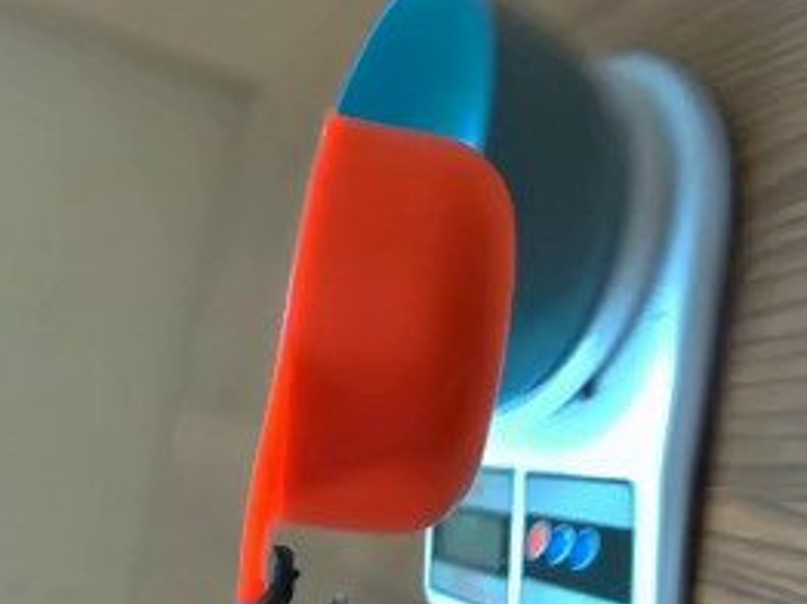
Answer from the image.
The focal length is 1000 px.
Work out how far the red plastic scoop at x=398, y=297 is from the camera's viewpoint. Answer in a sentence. The scene depth at the red plastic scoop at x=398, y=297 is 12.7 centimetres.
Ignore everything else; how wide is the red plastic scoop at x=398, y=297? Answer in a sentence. To fit around the red plastic scoop at x=398, y=297, the fingers should spread 2.9 centimetres.
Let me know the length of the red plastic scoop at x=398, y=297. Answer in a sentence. The actual length of the red plastic scoop at x=398, y=297 is close to 5.4 centimetres.
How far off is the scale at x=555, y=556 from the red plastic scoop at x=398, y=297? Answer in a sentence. The Euclidean distance from the red plastic scoop at x=398, y=297 to the scale at x=555, y=556 measures 25.2 centimetres.
